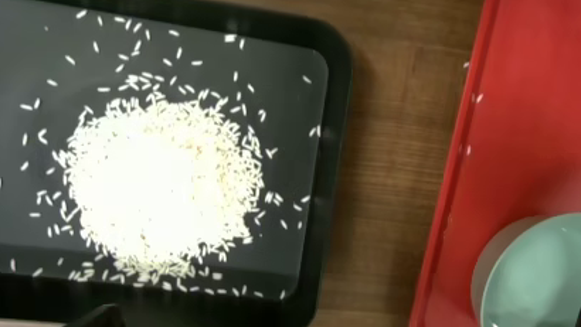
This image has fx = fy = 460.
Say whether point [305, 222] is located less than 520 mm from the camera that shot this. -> yep
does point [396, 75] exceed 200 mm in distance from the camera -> yep
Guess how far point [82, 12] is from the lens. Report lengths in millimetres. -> 287
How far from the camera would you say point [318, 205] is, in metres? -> 0.297
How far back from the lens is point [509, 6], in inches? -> 11.3
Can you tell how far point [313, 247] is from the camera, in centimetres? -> 29.7
